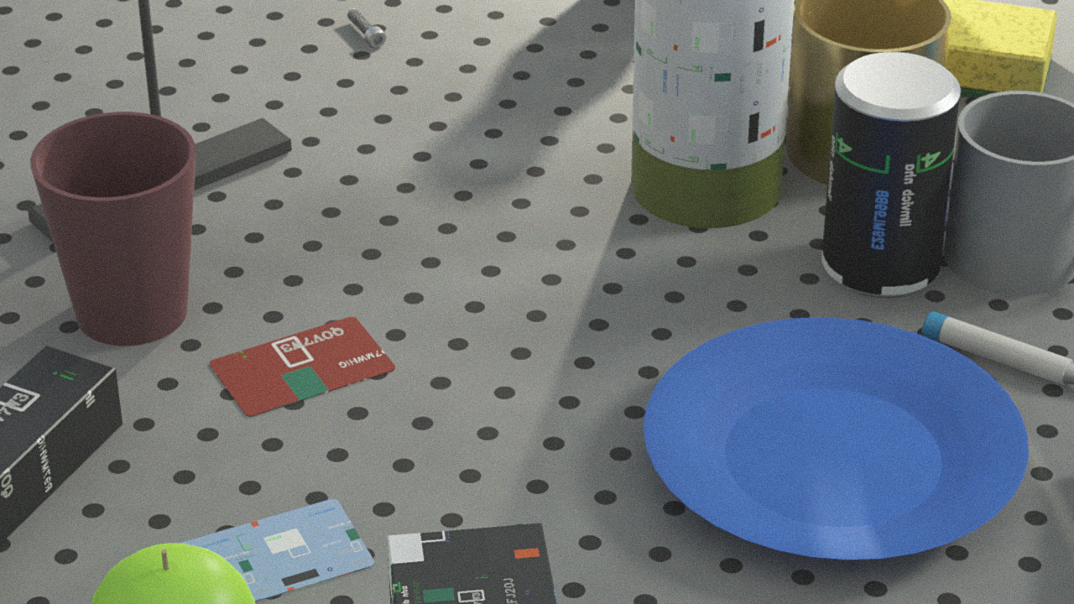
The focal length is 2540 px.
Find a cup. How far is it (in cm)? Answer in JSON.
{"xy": [121, 236], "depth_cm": 130.7}
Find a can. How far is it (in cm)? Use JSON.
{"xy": [889, 174], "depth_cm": 134.2}
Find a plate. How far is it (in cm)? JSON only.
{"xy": [836, 438], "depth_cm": 128.9}
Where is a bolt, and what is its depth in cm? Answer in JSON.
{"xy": [367, 29], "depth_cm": 161.0}
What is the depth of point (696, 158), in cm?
142.2
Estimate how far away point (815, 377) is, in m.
1.326
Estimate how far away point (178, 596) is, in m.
1.103
